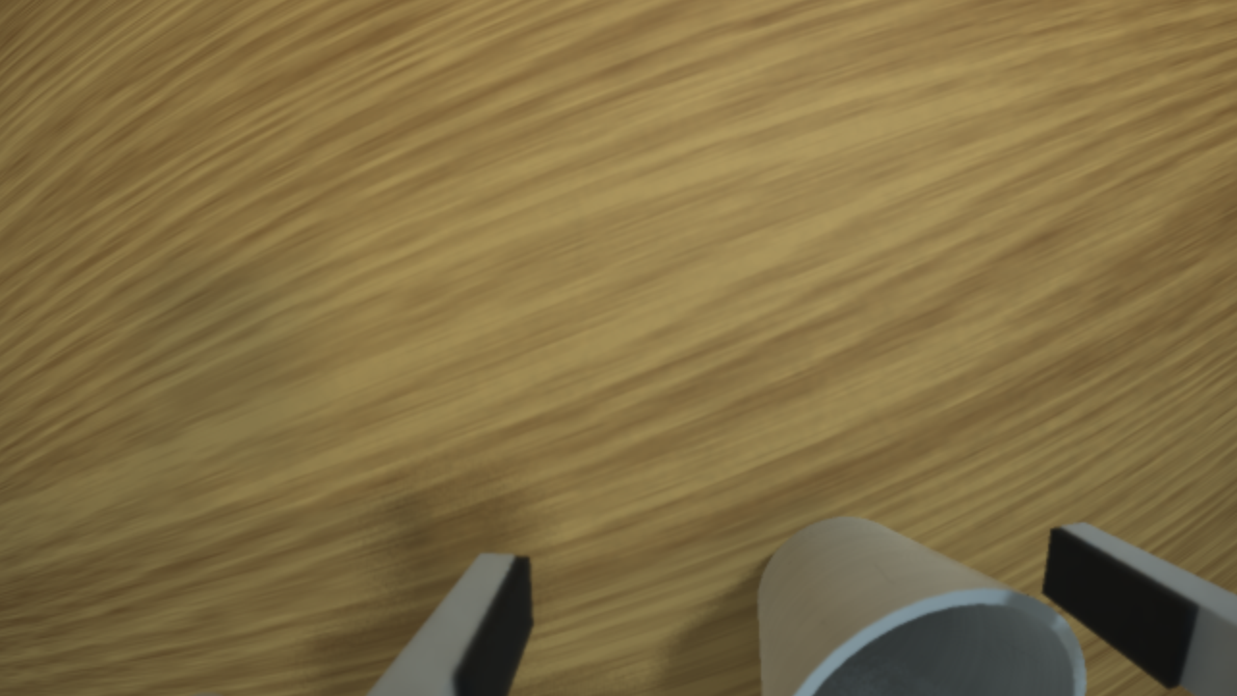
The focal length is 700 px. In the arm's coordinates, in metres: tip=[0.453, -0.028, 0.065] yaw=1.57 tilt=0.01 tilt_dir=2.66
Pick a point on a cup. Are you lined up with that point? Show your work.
Cup: at (912, 693)
Going straight down, the gripper lands at: (743, 474)
Error right in the picture ≈ 0.044 m
Error up in the picture ≈ -0.057 m
Picture right, in the arm's axes = (cos(yaw), sin(yaw)) = (cos(1.57), sin(1.57)) = (0.001, 1.000)
Picture up, in the arm's axes = (-sin(yaw), cos(yaw)) = (-1.000, 0.001)
Move = error right × picture right + error up × picture up = 0.044 × (0.001, 1.000) + (-0.057) × (-1.000, 0.001) = (0.057, 0.044) m
Goal = tip + move = (0.453, -0.028) + (0.057, 0.044) = (0.510, 0.016) m
Distance to move = √(0.057² + 0.044²) = 0.072 m
Lined up (within 0.02 m)? 0.072 ≥ 0.02, so no
